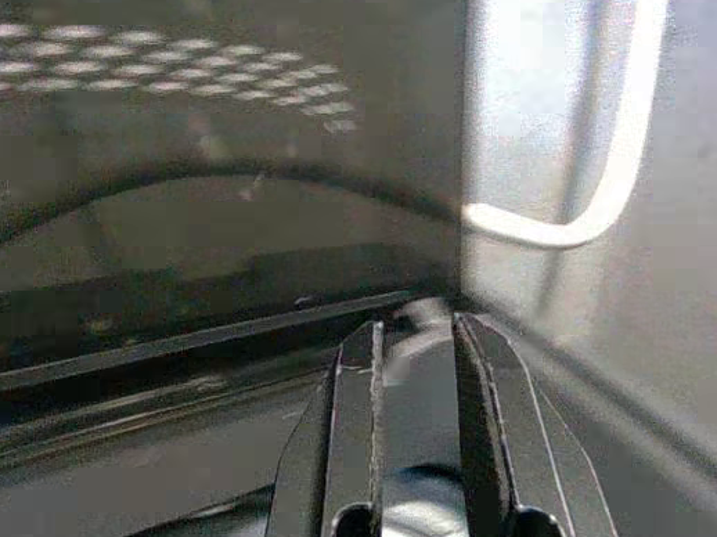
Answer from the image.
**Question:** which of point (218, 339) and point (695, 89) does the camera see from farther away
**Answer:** point (695, 89)

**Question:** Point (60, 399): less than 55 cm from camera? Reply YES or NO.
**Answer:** YES

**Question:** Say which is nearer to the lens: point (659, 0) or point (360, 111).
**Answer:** point (360, 111)

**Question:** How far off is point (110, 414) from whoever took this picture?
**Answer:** 29.4 cm

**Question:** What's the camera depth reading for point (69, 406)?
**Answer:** 28.8 cm

